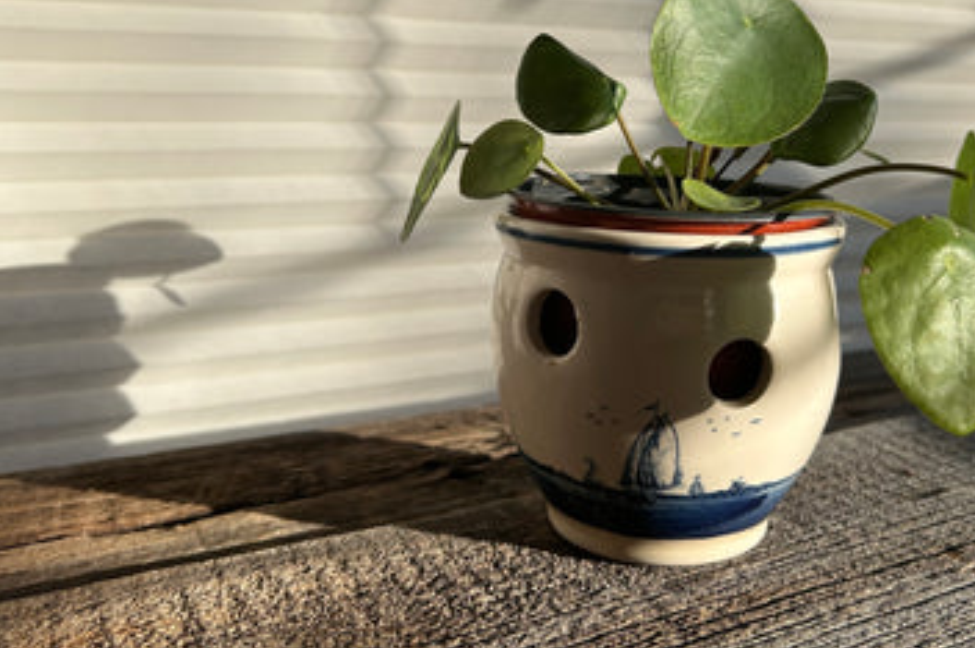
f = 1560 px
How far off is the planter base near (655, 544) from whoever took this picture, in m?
0.586 m
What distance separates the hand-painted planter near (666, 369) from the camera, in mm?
553 mm
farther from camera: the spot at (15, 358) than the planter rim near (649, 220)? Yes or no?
yes
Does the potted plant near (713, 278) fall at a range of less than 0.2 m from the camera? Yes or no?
no
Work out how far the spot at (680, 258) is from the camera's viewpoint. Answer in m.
0.548 m
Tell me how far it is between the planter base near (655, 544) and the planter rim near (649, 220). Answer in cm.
12.7 cm
